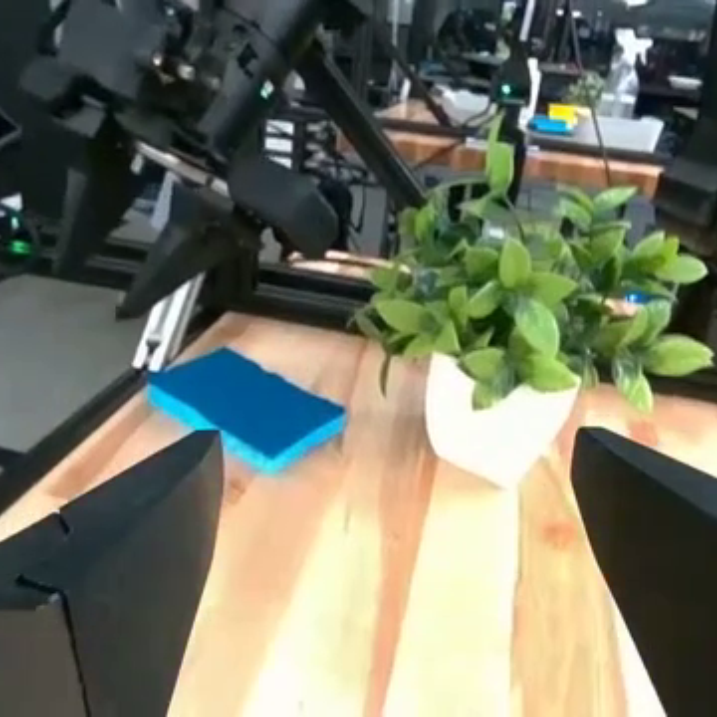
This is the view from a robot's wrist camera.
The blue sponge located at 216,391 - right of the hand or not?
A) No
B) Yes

A

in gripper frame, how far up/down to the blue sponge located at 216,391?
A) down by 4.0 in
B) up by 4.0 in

A

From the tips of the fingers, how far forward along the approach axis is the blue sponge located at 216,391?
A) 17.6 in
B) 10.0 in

B

